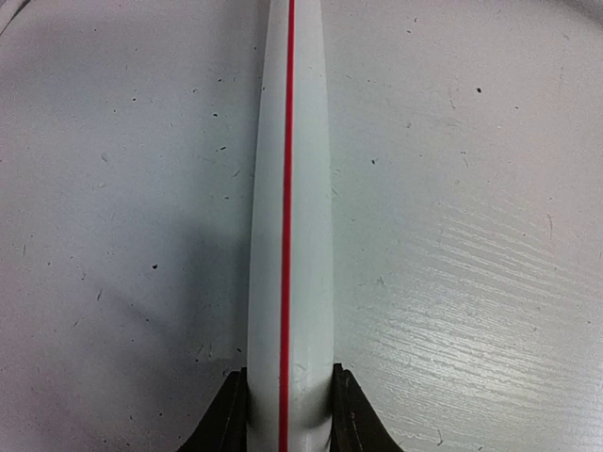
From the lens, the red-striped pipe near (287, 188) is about 10.5 centimeters away.
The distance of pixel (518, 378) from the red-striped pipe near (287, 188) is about 10.8 centimeters.
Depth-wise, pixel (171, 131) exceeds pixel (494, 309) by 4.0 centimeters.
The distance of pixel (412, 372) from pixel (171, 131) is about 13.7 centimeters.
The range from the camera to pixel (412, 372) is 9.3 centimeters.
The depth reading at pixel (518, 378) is 8.5 centimeters.
